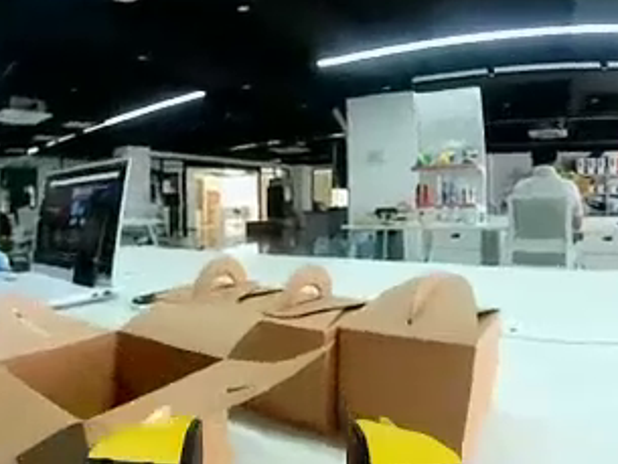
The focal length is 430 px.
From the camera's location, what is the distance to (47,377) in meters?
0.21

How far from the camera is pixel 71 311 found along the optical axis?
60.5 cm

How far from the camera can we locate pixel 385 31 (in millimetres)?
3582

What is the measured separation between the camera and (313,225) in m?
5.19

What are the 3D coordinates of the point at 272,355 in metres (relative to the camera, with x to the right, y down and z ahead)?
(-0.026, 0.092, 0.308)

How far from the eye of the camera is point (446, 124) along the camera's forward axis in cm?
398.6

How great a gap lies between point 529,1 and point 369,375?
3.58m

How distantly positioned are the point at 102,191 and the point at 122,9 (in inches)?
121.28

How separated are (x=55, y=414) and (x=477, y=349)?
22.3 centimetres

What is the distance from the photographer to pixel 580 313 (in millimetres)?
561

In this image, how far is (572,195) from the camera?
231.9 centimetres

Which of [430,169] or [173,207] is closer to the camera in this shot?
[430,169]

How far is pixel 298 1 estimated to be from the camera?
3.10m

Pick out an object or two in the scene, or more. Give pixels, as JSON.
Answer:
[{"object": "open paper box", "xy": [55, 394]}]

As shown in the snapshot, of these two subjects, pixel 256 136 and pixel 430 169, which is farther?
pixel 256 136

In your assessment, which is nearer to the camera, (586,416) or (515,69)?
(586,416)

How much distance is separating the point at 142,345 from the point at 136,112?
543.1 centimetres

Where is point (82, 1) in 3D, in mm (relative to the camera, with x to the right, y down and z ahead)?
(-1811, -1890, 2756)
